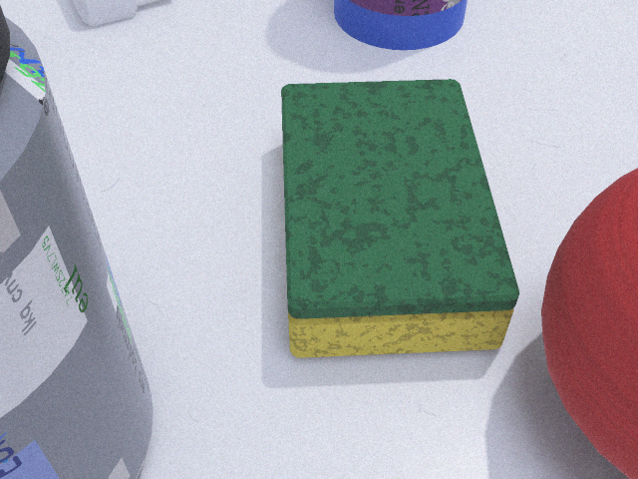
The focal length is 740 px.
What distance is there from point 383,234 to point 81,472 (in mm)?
92

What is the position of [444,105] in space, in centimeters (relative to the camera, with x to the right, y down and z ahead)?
(3.8, -4.1, 22.6)

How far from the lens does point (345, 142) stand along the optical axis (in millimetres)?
215

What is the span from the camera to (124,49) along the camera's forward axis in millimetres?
286

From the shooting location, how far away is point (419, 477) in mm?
174

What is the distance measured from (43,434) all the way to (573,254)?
0.353 feet

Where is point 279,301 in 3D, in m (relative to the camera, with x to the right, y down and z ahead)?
(-0.011, 0.017, 0.208)

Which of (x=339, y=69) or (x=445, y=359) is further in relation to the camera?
(x=339, y=69)

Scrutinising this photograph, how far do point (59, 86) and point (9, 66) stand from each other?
0.176m

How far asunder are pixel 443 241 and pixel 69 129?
0.140 m

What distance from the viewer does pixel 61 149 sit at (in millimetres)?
114

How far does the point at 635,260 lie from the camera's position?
0.138 metres

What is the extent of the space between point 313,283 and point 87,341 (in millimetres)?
65

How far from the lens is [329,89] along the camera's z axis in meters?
0.231

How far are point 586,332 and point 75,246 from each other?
9.6cm

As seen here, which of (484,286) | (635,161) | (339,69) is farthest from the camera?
(339,69)

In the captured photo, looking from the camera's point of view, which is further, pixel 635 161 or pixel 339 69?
pixel 339 69

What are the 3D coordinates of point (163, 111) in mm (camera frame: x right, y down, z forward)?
(-55, -45, 262)

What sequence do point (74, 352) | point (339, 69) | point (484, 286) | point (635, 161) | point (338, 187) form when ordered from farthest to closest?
1. point (339, 69)
2. point (635, 161)
3. point (338, 187)
4. point (484, 286)
5. point (74, 352)

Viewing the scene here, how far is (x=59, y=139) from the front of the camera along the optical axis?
11.4 centimetres

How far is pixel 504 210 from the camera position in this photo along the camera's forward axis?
23.1 centimetres

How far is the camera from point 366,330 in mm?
185
